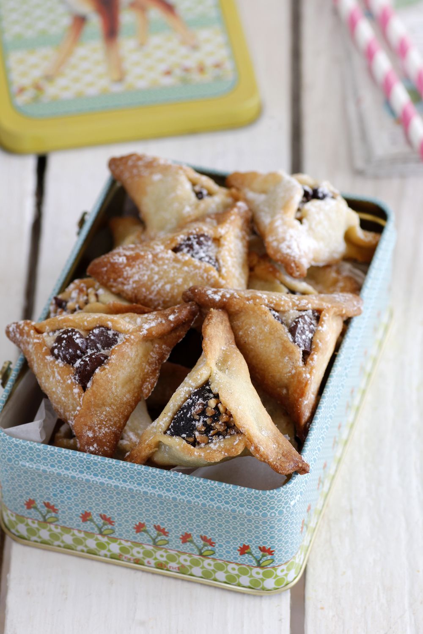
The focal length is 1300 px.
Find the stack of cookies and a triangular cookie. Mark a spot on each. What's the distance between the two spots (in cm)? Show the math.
Stack of cookies: at (207, 316), depth ≈ 44.2 cm
Triangular cookie: at (100, 366), depth ≈ 43.9 cm
Difference across the image ≈ 4.0 cm
Depth difference = 44.2 − 43.9 = 0.3 cm
Straight-line distance = √(difference across the image² + depth difference²) = √(4.0² + 0.3²) = 4.0 cm
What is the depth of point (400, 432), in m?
0.52
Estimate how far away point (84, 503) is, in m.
0.45
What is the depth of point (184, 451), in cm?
42.0
